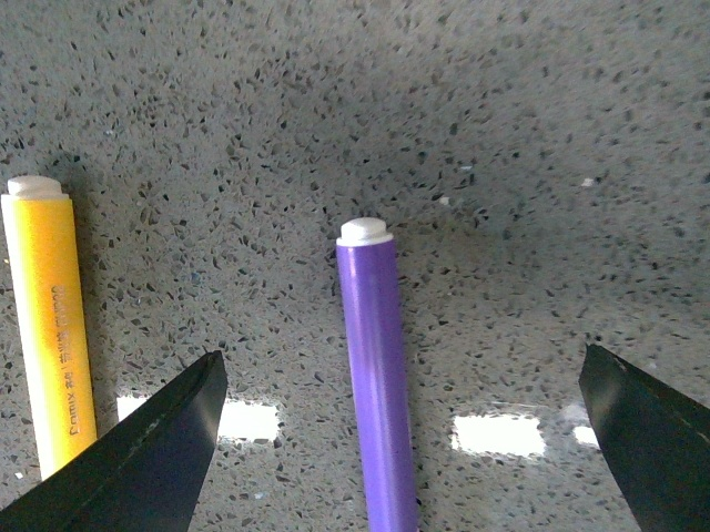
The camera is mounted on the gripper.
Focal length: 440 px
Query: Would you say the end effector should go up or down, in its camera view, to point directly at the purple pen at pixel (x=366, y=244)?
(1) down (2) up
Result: 2
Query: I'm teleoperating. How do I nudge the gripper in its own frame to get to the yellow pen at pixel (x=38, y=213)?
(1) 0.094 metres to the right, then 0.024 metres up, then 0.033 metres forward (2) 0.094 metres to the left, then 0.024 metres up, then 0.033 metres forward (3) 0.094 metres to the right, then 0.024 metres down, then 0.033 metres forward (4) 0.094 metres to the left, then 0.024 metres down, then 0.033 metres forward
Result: 2
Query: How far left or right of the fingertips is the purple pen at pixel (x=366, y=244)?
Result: 0.006 metres to the left.
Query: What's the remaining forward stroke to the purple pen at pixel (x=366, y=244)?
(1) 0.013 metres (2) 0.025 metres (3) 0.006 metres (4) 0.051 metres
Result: 2
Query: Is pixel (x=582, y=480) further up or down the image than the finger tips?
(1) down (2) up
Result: 1
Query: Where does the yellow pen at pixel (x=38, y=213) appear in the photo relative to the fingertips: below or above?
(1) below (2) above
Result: 2
